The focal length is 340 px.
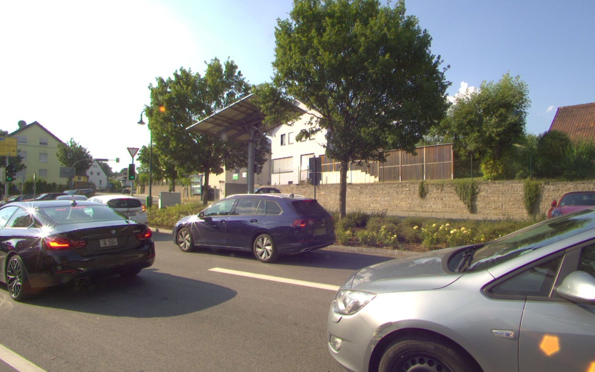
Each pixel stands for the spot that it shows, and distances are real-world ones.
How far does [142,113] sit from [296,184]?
21.1 meters

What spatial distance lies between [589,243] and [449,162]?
24378 mm

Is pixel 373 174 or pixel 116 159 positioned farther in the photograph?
pixel 116 159

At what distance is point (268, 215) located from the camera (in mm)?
7575

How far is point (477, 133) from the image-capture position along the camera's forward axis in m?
19.2

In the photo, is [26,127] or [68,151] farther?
[26,127]

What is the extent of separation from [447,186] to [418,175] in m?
4.03

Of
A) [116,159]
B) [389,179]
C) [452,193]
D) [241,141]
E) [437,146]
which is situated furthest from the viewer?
[116,159]

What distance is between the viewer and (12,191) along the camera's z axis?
150 feet

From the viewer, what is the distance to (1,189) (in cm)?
4574

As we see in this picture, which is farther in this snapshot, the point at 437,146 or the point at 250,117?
the point at 437,146

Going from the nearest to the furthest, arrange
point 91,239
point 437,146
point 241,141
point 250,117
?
point 91,239 → point 250,117 → point 241,141 → point 437,146

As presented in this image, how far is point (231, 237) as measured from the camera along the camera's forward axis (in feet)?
26.0

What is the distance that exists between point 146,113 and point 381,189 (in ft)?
55.3

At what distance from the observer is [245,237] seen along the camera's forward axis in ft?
25.1

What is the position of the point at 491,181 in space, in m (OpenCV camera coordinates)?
(11.74, -0.25, 20.54)

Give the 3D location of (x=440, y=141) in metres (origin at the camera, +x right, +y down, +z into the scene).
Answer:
(10.84, -3.21, 25.81)

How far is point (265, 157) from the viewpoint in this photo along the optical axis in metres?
19.4

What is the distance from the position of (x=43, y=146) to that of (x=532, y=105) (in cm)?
7073

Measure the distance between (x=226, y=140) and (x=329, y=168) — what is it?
1694 cm

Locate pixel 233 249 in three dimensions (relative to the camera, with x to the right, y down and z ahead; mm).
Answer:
(-1492, 1425, 7921)

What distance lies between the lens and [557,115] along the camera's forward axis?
36573mm

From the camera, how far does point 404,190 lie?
80.1 feet
